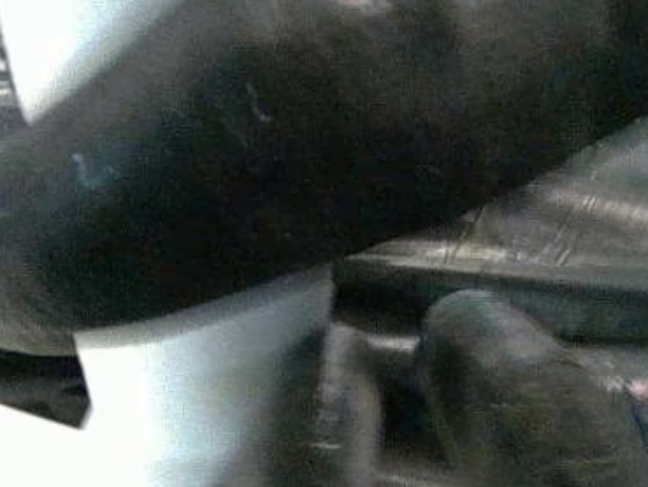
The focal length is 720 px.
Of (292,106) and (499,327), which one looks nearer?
(292,106)

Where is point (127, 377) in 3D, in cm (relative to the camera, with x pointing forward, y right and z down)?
(9.4, -2.6, 1.7)

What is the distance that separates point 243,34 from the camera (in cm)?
5.5

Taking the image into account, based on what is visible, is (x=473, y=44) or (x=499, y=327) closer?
(x=473, y=44)

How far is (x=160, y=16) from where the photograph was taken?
6.2cm

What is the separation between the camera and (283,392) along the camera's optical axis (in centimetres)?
7.0

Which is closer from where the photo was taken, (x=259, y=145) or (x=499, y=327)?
(x=259, y=145)

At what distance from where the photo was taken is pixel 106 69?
0.212 feet

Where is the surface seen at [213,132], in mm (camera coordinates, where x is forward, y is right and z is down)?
(57, -9, -9)

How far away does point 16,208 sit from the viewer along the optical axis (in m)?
0.065

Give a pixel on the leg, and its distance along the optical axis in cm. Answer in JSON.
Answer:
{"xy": [201, 407], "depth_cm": 9.2}

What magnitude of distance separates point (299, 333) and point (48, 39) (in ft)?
0.144

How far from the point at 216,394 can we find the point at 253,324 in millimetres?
11

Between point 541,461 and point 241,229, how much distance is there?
3.2cm

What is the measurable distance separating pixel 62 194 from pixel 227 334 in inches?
1.22

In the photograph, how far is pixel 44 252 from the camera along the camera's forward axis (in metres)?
0.065

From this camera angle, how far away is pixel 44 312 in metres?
0.069

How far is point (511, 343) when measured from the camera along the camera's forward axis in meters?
0.077
